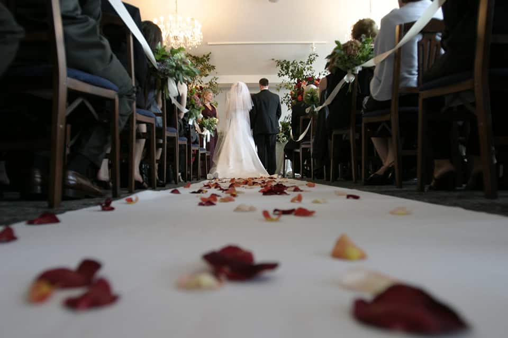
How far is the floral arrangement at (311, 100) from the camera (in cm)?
512.3
